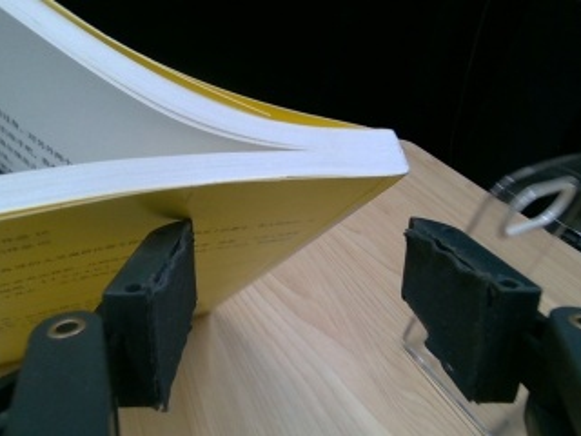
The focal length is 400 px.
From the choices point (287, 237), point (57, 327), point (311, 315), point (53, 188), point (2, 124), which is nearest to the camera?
point (57, 327)

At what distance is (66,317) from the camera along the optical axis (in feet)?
0.206

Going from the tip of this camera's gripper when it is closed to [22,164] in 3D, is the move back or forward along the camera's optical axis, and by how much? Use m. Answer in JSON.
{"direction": "forward", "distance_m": 0.021}

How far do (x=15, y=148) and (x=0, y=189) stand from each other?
0.050m

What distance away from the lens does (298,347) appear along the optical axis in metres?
0.282

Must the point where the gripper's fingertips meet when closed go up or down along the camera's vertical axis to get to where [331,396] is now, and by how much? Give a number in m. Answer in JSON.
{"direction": "down", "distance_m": 0.108}

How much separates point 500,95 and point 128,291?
1.564 meters

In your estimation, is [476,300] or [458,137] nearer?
[476,300]

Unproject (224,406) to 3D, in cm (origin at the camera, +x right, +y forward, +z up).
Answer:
(-4.0, 23.7, -11.4)

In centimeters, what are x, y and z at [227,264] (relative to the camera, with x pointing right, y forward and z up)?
(-2.9, 17.7, -2.1)

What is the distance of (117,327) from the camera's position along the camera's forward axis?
0.065 metres

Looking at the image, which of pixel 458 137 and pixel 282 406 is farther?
pixel 458 137

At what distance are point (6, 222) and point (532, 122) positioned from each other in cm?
159.6

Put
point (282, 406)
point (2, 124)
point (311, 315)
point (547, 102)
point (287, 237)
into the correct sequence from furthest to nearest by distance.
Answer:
point (547, 102)
point (311, 315)
point (282, 406)
point (287, 237)
point (2, 124)

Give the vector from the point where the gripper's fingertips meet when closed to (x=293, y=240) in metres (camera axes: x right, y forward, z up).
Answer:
(-0.001, 0.059, -0.003)

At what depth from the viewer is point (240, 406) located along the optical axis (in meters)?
0.239

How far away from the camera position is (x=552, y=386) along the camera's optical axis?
66 millimetres

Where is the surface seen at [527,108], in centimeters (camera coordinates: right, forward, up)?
(79.2, 136.7, 36.9)

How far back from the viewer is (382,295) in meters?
0.343

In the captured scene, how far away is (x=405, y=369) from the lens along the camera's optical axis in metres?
0.284

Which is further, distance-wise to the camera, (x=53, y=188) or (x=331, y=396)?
(x=331, y=396)

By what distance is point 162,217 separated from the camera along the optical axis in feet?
0.337

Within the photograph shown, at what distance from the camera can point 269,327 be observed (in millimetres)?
292

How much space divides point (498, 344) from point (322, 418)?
0.644 feet

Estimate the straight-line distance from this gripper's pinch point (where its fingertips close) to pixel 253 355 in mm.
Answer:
182

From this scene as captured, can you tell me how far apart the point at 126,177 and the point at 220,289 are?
0.416 feet
